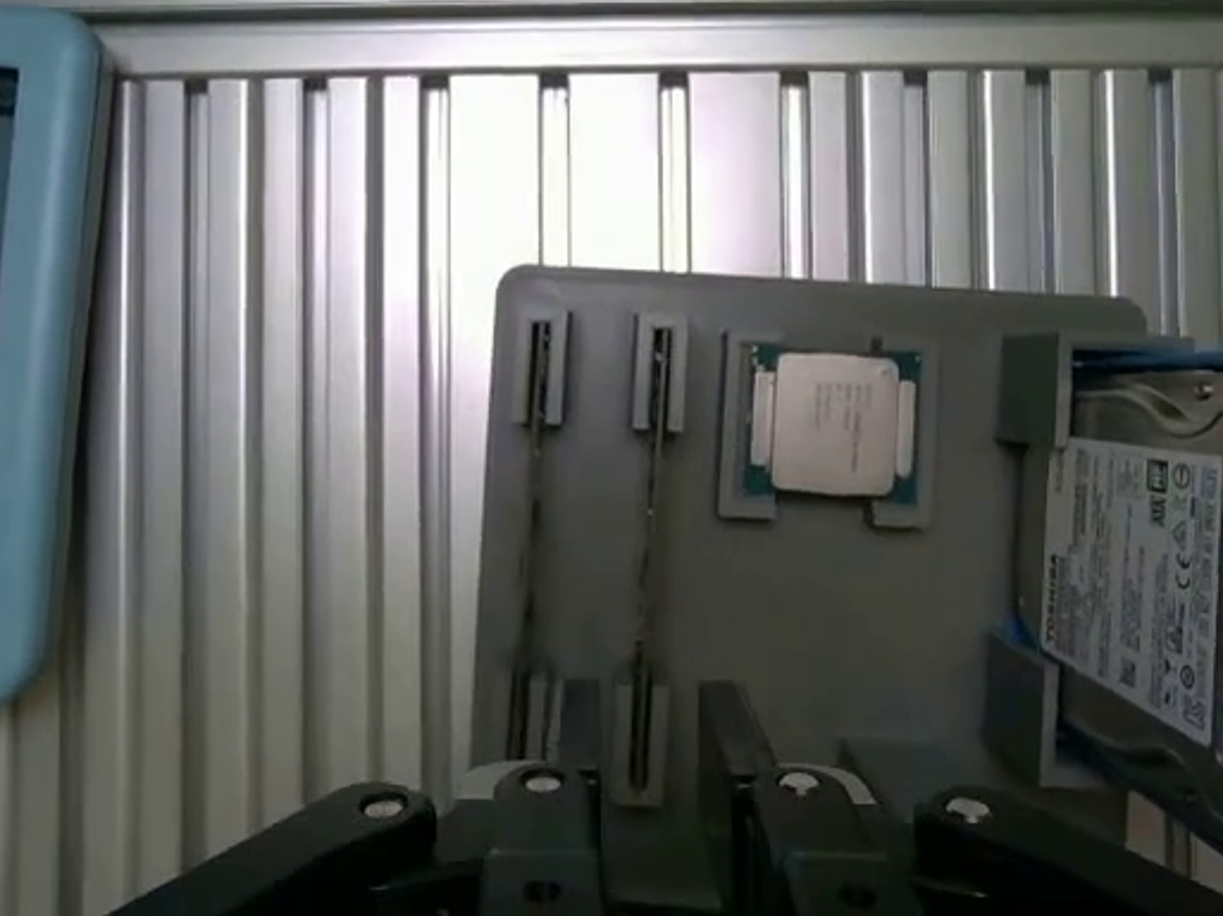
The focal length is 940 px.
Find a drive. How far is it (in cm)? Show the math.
Position in the image: (1176, 588)
Edge pixels: (1180, 354), (1180, 817)
Apparent size = 817 - 354 = 463 px
True size ≈ 10.6 cm
Distance = focal length * true size / apparent size = 940 * 10.6 / 463 = 21.5 cm
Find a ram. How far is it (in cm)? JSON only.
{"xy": [642, 690], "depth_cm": 27.6}
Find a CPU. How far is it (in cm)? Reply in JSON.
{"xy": [840, 430], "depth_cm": 28.4}
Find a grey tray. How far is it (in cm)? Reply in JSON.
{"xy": [818, 611], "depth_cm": 29.5}
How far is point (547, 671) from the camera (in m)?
0.295
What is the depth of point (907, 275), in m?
0.307
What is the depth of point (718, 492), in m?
0.296
